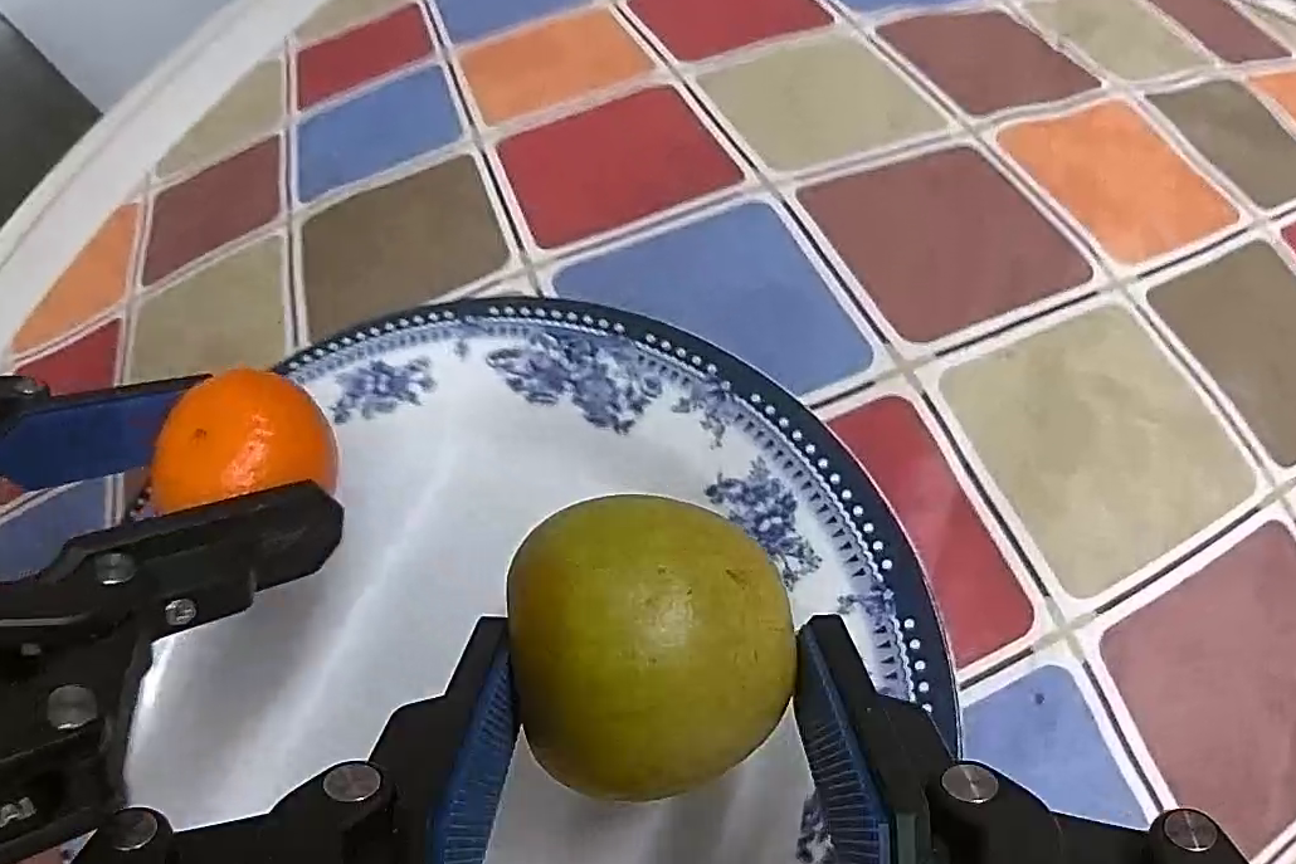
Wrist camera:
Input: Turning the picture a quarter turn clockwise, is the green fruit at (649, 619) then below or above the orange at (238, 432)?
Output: Below.
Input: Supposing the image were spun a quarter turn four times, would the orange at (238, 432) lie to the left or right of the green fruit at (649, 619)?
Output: Left.
